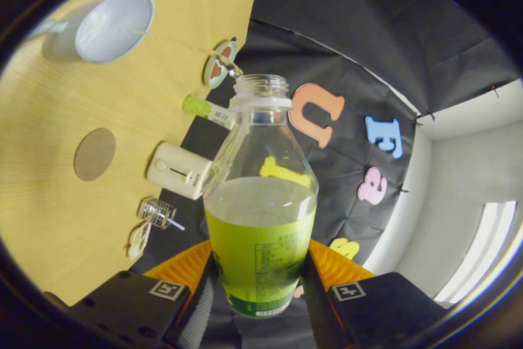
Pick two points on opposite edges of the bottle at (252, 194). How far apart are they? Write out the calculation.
Physical span ≈ 6.1 cm
Edges: (204, 186), (315, 205)
Span in pixels = √((315 − 204)² + (205 − 186)²) = 113 px
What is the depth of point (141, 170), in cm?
50.3
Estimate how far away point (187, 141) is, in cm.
76.2
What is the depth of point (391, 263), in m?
1.267
